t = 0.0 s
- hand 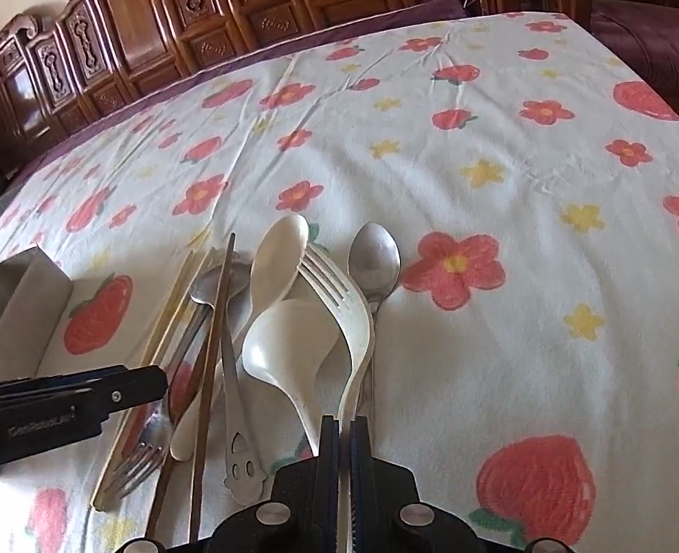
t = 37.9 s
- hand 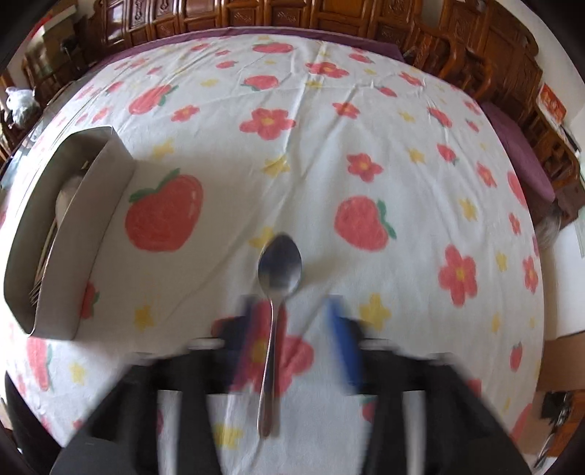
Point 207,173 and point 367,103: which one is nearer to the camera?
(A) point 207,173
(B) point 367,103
A
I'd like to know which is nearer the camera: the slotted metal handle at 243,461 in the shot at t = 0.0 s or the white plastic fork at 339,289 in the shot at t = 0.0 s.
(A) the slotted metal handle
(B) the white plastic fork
A
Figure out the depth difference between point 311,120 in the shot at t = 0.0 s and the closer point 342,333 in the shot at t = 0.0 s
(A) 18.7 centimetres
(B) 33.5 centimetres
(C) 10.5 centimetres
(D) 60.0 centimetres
A
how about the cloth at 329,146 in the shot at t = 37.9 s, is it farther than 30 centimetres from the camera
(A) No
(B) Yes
A
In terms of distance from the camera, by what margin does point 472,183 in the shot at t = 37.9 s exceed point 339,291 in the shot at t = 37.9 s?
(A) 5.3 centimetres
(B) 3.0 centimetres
A
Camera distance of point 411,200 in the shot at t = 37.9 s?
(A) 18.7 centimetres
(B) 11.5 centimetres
A
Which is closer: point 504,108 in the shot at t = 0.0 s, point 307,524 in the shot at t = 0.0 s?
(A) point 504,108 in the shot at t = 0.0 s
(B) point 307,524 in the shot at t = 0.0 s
B
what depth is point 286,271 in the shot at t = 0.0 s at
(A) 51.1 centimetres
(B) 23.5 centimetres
B
